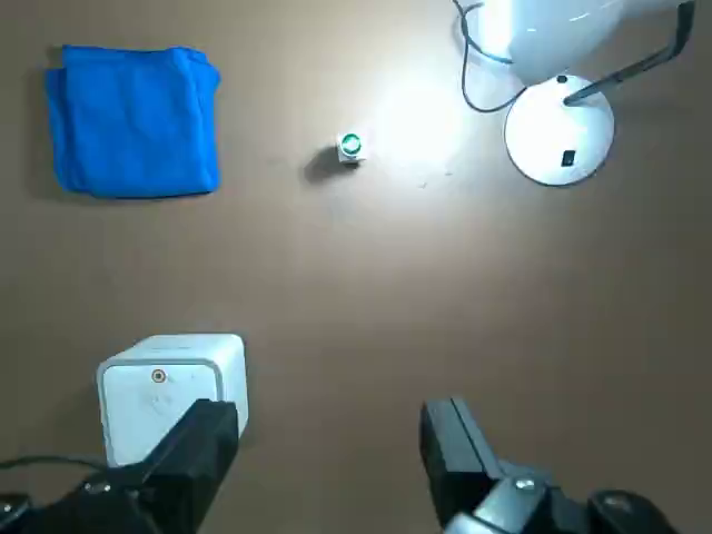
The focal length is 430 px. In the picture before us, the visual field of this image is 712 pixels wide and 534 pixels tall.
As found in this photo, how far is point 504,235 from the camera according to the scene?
588 millimetres

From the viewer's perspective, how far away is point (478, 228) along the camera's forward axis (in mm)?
587

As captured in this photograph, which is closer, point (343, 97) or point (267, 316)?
point (343, 97)

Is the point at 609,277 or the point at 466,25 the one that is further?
the point at 609,277

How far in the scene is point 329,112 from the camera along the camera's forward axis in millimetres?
564

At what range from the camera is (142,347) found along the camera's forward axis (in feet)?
1.775

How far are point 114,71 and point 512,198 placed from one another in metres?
0.533

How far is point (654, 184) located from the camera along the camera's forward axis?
0.575 meters

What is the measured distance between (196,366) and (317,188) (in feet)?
0.890

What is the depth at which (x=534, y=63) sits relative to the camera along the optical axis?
268mm

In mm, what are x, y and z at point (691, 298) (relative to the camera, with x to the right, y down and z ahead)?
(467, 38, 600)

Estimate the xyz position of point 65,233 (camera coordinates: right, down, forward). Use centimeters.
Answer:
(-40.8, -5.4, 59.1)

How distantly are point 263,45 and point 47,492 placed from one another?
0.731 m

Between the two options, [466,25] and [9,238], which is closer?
[466,25]

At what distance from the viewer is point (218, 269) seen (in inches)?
23.54

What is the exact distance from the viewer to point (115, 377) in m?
0.495

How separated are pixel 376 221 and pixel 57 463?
0.604m
